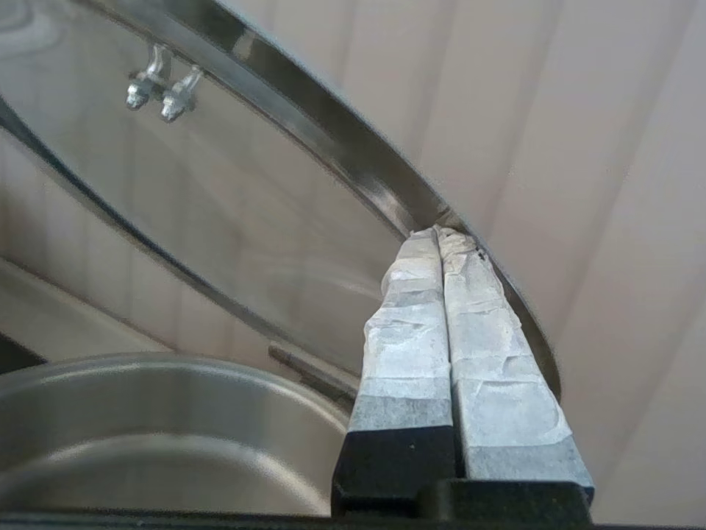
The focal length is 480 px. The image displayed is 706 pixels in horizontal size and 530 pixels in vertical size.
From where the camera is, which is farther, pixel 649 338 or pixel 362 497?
pixel 649 338

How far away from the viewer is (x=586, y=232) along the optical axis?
327mm

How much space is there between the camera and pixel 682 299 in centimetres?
30.9

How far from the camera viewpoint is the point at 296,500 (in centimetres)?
38.3

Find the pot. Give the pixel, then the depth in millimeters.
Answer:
[112, 368], 358 millimeters

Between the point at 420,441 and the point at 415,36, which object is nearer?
the point at 420,441

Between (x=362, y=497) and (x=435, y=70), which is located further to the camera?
(x=435, y=70)

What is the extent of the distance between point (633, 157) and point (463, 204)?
0.123 metres

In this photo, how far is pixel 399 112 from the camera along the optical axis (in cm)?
37.1

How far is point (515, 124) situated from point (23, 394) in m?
0.378

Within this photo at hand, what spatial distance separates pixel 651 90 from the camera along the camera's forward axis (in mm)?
288

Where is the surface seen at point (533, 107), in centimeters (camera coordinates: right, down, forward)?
(12.8, -11.2, 32.5)

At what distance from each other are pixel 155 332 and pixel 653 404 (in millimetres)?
511

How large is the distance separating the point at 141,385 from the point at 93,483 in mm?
71

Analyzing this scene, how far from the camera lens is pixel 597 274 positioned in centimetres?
33.0

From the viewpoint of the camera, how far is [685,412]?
32.6 cm

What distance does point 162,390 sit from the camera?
0.374 m

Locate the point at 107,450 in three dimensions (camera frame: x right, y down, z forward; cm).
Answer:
(-17.7, 13.5, 36.2)
